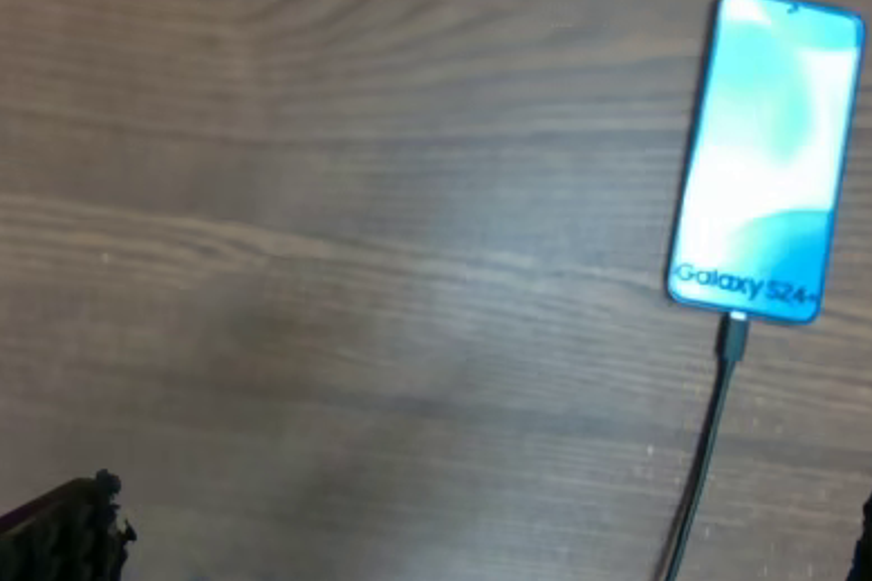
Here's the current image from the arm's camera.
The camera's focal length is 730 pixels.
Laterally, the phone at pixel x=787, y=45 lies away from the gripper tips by 15.8 cm right.
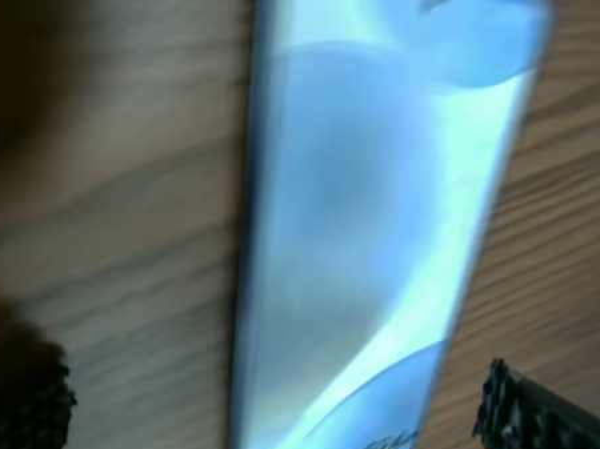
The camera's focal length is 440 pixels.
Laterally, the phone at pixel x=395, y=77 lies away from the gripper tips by 3.0 cm right.
